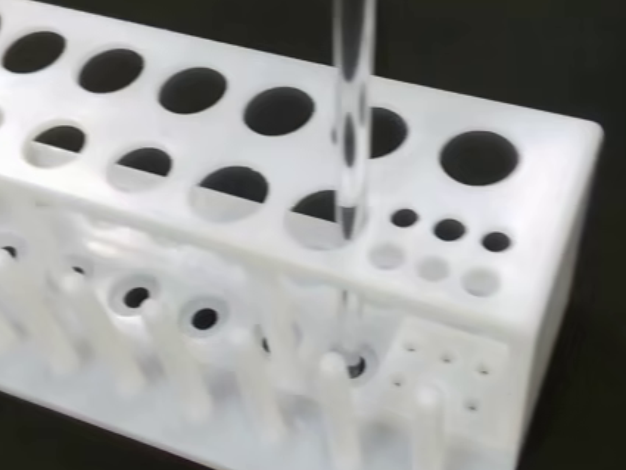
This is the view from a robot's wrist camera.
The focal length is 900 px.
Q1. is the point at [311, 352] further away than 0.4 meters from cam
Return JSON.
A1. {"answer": false}

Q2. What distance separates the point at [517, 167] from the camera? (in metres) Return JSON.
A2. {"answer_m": 0.241}

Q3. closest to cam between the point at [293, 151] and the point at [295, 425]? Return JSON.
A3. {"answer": "point at [293, 151]"}

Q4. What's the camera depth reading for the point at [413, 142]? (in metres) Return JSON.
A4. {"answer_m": 0.249}

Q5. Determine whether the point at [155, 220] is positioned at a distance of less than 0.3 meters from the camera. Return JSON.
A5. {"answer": true}

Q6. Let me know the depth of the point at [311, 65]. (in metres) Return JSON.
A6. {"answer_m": 0.271}

